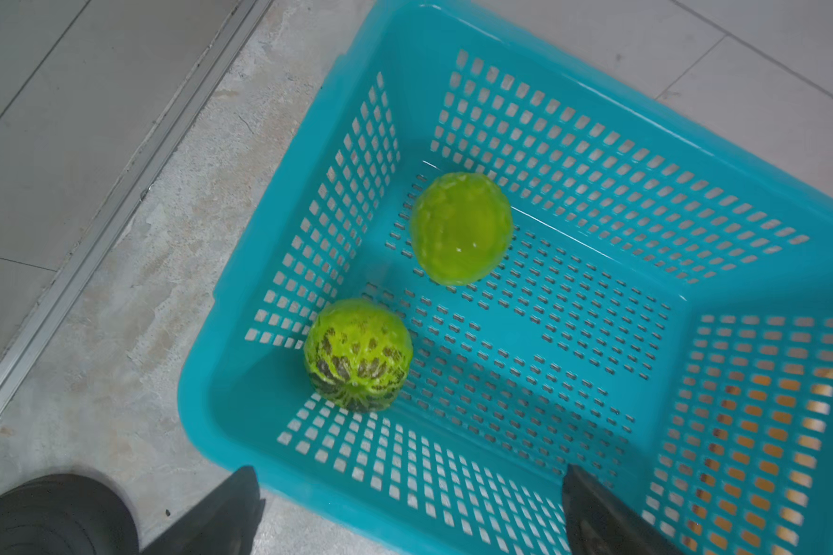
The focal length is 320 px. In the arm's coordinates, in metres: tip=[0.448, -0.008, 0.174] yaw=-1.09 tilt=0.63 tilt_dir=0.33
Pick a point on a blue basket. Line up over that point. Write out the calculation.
Blue basket: at (659, 348)
Spot straight below the gripper: (394, 405)
Gap right in the image ≈ 0.229 m
Gap up in the image ≈ 0.035 m
Image right, in the arm's axes = (cos(yaw), sin(yaw)) = (cos(-1.09), sin(-1.09)) = (0.462, -0.887)
Image up, in the arm's axes = (-sin(yaw), cos(yaw)) = (0.887, 0.462)
Move = gap right × image right + gap up × image up = 0.229 × (0.462, -0.887) + 0.035 × (0.887, 0.462) = (0.137, -0.187) m
New position = tip + move = (0.448, -0.008) + (0.137, -0.187) = (0.585, -0.195) m
Length of the move = √(0.137² + (-0.187)²) = 0.232 m
Lined up already (within 0.02 m)? 0.232 ≥ 0.02, so no
